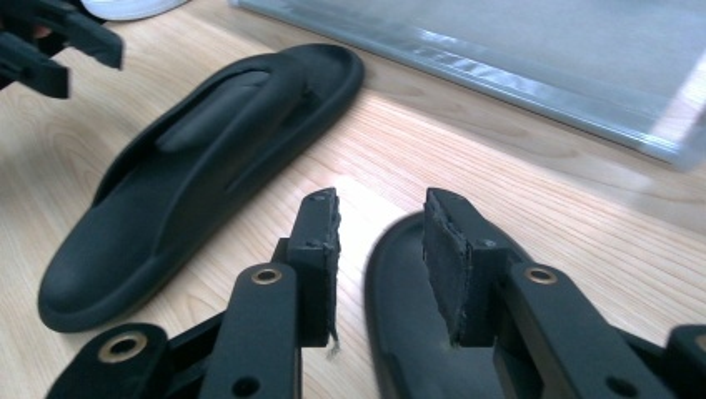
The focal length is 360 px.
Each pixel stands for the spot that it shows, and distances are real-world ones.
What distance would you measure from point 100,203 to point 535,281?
0.286 metres

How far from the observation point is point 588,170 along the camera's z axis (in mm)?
218

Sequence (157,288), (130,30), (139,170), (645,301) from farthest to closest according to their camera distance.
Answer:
(130,30) > (139,170) > (157,288) > (645,301)

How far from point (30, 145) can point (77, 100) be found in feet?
0.218

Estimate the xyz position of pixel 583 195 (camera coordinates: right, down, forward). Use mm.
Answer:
(135, -2, 210)

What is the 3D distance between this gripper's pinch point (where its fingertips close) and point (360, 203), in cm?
12.9

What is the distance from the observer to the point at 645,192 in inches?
8.00

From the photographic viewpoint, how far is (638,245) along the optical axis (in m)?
0.189

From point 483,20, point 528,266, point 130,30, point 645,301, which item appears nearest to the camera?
point 528,266

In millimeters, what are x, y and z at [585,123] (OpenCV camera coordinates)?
(150, -48, 231)

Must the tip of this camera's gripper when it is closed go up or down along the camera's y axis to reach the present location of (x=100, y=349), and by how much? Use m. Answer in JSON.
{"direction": "down", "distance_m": 0.016}

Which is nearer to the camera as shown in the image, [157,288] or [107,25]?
[157,288]

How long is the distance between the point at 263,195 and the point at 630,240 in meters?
0.225

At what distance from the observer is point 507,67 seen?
0.896 ft

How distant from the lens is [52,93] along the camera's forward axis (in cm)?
21.9

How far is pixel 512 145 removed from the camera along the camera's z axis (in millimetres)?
240

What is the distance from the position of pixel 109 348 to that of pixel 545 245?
204 millimetres

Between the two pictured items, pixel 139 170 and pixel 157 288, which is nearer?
pixel 157 288

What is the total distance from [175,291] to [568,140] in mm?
273

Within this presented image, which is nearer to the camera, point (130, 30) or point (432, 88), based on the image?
point (432, 88)

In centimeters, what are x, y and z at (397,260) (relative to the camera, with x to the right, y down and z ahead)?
(2.4, 3.2, 19.0)

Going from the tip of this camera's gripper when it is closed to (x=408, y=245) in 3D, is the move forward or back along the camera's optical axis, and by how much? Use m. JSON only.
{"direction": "forward", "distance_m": 0.080}

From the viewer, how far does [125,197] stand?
0.255 metres

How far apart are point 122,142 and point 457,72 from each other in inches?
12.03

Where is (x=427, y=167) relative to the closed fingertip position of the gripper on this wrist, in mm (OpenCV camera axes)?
(42, -28, 134)

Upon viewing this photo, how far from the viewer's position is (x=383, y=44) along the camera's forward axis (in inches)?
12.77

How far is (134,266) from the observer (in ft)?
0.729
